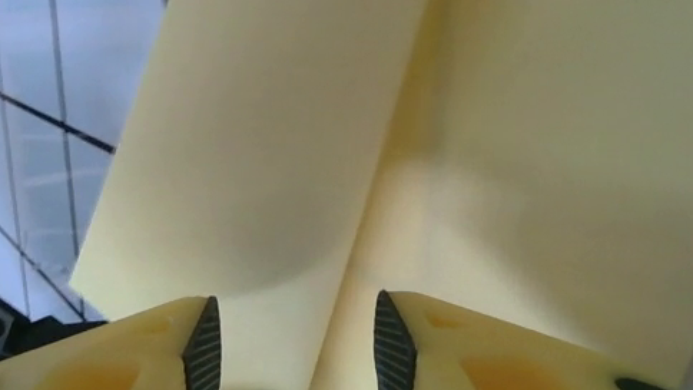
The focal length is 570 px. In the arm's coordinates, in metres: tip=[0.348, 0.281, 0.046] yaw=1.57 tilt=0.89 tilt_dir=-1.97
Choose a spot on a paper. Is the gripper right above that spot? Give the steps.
Paper: at (301, 52)
Going straight down, the gripper lands at: (426, 264)
Offset right in the image ~ -0.012 m
Offset up in the image ~ 0.044 m
Image right, in the arm's axes = (cos(yaw), sin(yaw)) = (cos(1.57), sin(1.57)) = (0.001, 1.000)
Image up, in the arm's axes = (-sin(yaw), cos(yaw)) = (-1.000, 0.001)
Move = offset right * image right + offset up * image up = -0.012 * (0.001, 1.000) + 0.044 * (-1.000, 0.001) = (-0.044, -0.012) m
New position = tip + move = (0.348, 0.281) + (-0.044, -0.012) = (0.304, 0.269) m
Distance to move = sqrt((-0.044)**2 + (-0.012)**2) = 0.046 m
Lined up (within 0.02 m)? 0.046 >= 0.02, so no
